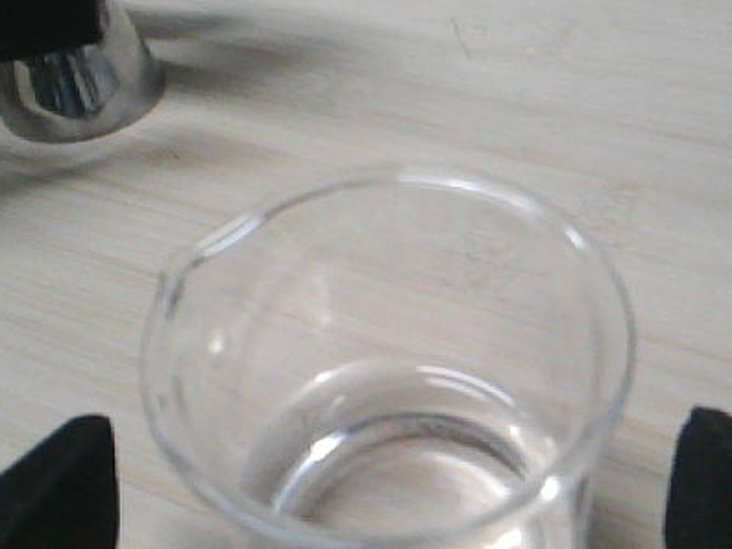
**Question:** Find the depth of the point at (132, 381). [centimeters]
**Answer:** 16.5

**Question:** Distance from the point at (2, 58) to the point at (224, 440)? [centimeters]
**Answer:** 8.8

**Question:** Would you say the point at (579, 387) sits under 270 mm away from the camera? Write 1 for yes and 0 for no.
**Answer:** 1

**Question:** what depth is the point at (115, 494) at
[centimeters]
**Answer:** 11.0

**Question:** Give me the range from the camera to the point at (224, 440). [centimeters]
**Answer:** 13.9

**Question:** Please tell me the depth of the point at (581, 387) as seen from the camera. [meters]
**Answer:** 0.153

